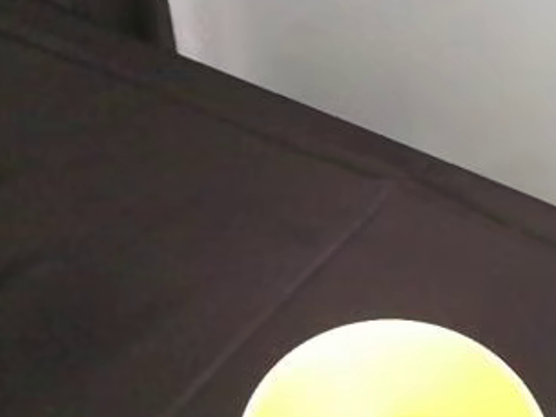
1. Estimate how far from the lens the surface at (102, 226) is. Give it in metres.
0.480m
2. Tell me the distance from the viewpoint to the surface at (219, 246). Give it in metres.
0.458m
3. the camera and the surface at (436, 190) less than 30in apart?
Yes
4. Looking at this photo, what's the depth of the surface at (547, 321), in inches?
15.4in
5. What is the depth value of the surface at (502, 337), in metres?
0.385m
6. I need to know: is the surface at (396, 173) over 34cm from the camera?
Yes
